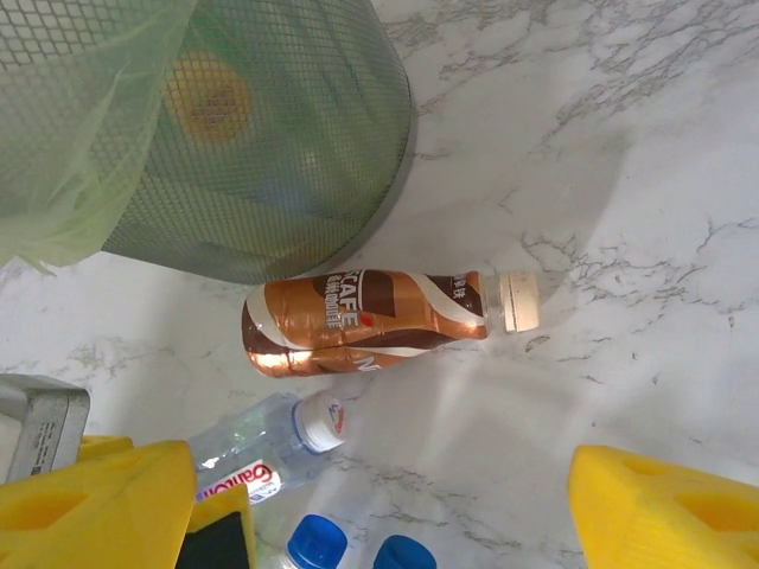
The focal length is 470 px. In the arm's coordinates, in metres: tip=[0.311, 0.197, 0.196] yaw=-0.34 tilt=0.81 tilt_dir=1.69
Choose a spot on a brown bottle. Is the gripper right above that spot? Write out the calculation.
Brown bottle: pixel (354, 320)
Going straight down, the gripper lands at: (525, 437)
Gap right in the picture ≈ -0.075 m
Gap up in the picture ≈ 0.059 m
Picture right, in the arm's axes = (cos(yaw), sin(yaw)) = (cos(-0.34), sin(-0.34)) = (0.943, -0.333)
Picture up, in the arm's axes = (-sin(yaw), cos(yaw)) = (0.333, 0.943)
Move = gap right × picture right + gap up × picture up = -0.075 × (0.943, -0.333) + 0.059 × (0.333, 0.943) = (-0.051, 0.081) m
Target = tip + move = (0.311, 0.197) + (-0.051, 0.081) = (0.260, 0.278) m
Length of the move = √((-0.051)² + 0.081²) = 0.096 m
Lined up (within 0.02 m)? 0.096 ≥ 0.02, so no
